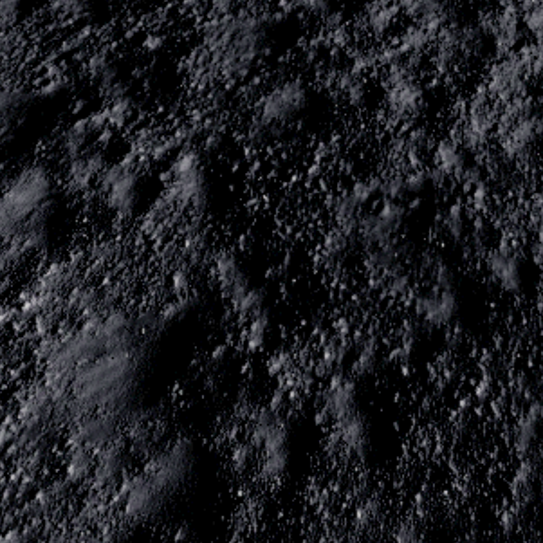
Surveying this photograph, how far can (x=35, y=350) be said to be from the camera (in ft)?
25.8

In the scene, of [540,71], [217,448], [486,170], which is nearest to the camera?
[217,448]

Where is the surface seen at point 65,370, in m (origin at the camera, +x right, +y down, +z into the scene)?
(-2.32, 1.10, 7.77)

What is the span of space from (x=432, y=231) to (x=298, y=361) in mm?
2867

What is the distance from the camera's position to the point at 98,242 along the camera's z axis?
845cm

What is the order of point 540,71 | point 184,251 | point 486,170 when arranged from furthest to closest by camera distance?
point 540,71 → point 486,170 → point 184,251

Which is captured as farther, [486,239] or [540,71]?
[540,71]

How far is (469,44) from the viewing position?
34.7 ft

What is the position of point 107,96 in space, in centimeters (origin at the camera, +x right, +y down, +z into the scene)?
(-247, -278, 942)

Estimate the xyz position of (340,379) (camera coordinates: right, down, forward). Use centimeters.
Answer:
(95, 137, 777)

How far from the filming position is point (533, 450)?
7.41 m

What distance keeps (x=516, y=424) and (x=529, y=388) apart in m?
0.54

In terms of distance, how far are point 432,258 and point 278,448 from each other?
3392 mm

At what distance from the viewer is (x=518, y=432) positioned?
751cm

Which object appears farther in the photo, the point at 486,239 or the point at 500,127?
the point at 500,127

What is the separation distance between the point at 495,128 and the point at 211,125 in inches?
196

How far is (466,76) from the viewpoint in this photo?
33.5 ft

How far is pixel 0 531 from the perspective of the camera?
23.3 feet

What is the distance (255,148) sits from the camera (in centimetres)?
919

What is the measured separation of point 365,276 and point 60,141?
486 centimetres

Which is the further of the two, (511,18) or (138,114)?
(511,18)

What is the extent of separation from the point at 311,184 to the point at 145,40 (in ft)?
12.6

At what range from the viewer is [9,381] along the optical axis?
25.3 feet
